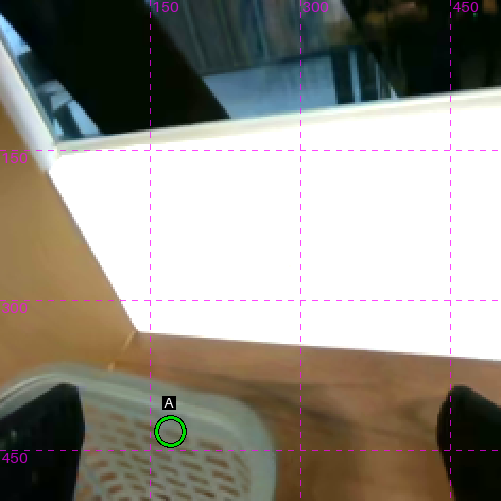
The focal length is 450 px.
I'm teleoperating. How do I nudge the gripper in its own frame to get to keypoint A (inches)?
left by 3.0 / down by 9.6 / forward by 8.4

